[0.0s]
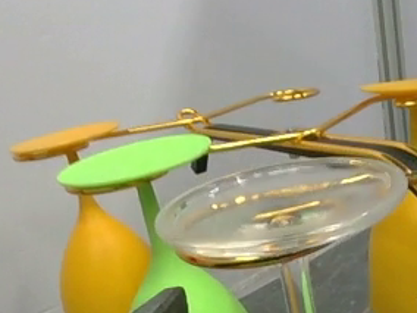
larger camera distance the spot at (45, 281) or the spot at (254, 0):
the spot at (254, 0)
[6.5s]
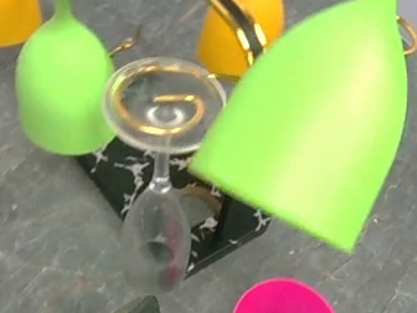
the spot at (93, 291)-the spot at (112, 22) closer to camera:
the spot at (93, 291)
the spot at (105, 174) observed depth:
0.641 metres
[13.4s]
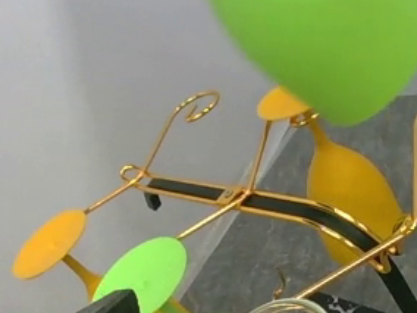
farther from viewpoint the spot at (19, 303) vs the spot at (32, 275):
the spot at (19, 303)
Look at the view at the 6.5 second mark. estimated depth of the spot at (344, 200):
0.226 metres
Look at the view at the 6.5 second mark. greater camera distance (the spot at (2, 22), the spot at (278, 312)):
the spot at (2, 22)
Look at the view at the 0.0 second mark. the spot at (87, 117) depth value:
0.621 metres
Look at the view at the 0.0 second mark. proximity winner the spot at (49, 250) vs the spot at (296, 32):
the spot at (49, 250)
